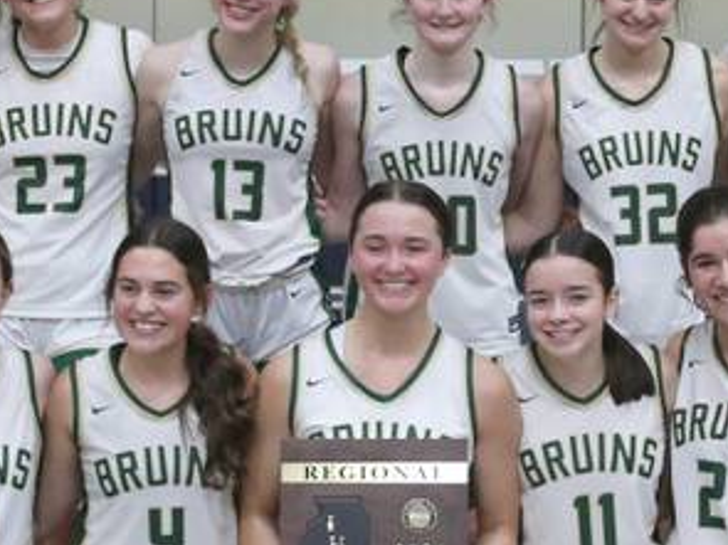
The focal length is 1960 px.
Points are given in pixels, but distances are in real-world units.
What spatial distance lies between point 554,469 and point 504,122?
860 millimetres

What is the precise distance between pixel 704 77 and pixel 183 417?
138cm

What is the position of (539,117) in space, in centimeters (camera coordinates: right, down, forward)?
(38, -34, 422)

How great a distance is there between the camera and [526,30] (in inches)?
230

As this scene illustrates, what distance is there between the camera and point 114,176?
4134mm

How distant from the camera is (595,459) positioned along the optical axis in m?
3.63

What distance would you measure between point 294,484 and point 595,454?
588mm

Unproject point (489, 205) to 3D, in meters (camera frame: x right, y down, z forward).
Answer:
(0.27, -0.14, 4.15)

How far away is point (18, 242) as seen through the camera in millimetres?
4053

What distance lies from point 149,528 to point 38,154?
93cm

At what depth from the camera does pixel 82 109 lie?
161 inches

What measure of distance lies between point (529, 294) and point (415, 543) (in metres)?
0.51

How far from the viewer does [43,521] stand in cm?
367

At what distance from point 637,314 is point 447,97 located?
608 mm

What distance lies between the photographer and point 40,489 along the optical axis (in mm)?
3649

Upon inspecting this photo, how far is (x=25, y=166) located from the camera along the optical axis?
13.4 feet

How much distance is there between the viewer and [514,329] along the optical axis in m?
4.26

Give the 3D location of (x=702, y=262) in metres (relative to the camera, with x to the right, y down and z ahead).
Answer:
(0.61, -0.02, 3.54)
